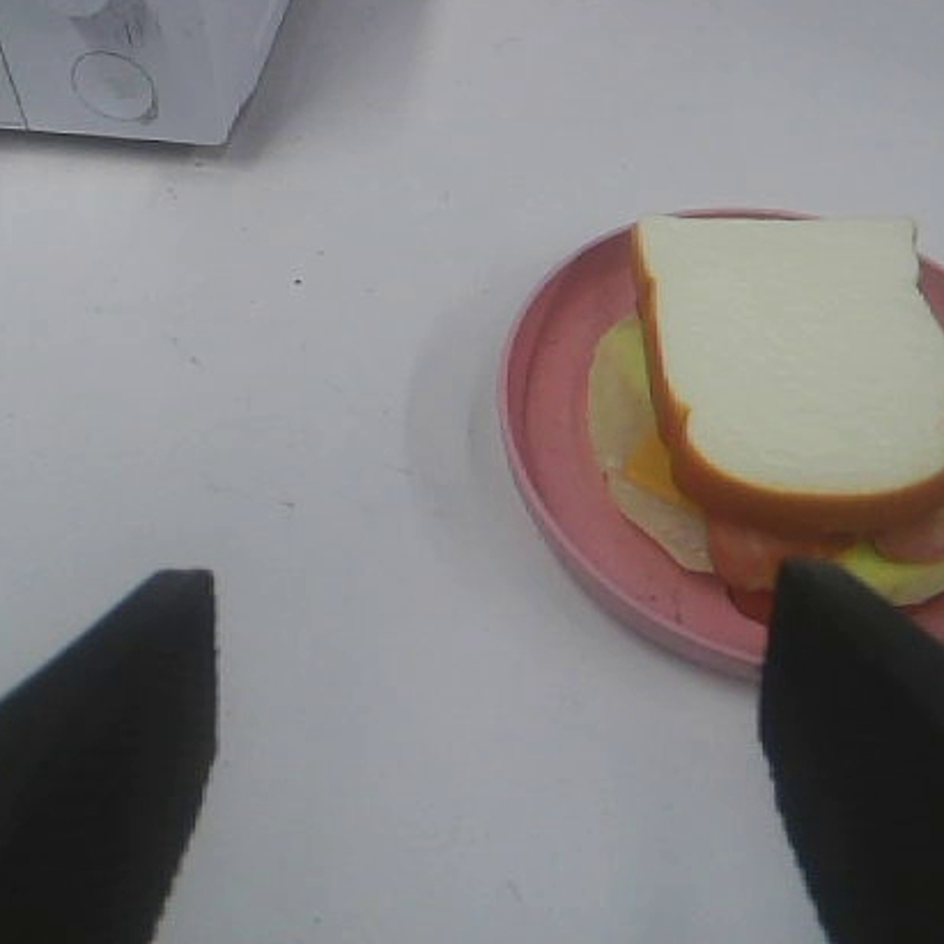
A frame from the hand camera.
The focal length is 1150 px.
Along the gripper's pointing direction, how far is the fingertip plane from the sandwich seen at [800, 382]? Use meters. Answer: About 0.261 meters.
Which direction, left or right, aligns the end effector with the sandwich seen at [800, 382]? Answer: Right for the sandwich seen at [800, 382].
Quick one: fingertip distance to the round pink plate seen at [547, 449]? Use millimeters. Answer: It's 309 millimeters.
